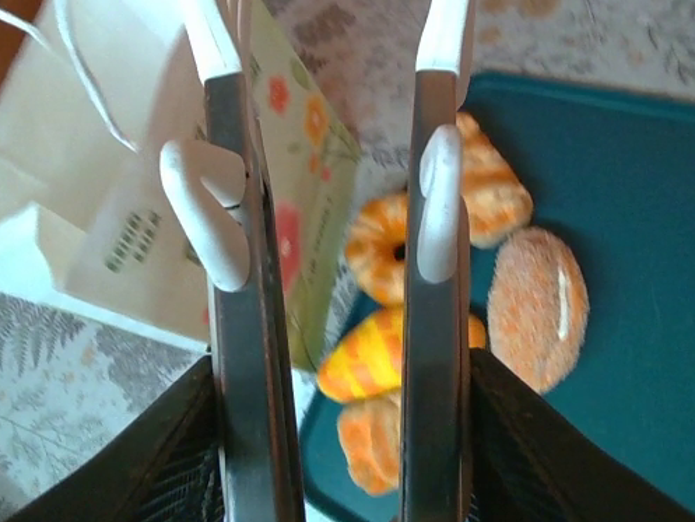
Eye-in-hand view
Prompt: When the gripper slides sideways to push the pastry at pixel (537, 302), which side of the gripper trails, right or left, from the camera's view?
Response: left

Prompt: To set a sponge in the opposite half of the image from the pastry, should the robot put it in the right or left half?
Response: left

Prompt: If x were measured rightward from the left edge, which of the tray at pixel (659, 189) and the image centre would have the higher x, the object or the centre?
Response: the object

